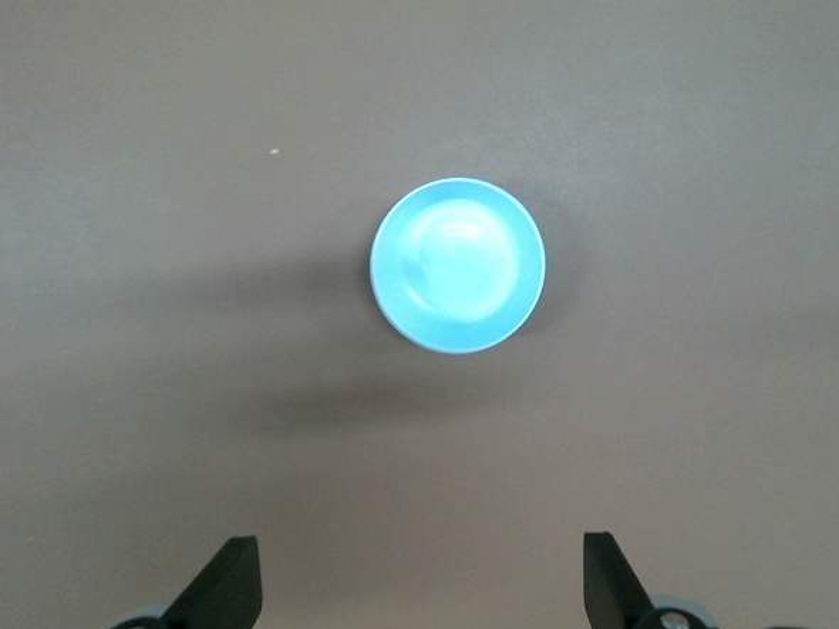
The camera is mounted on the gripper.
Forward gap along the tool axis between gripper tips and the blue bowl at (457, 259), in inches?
10.6 in.
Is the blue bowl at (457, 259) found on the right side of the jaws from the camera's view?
Yes.
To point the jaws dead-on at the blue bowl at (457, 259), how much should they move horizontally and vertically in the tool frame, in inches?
Right by 0.5 in, up by 3.7 in.
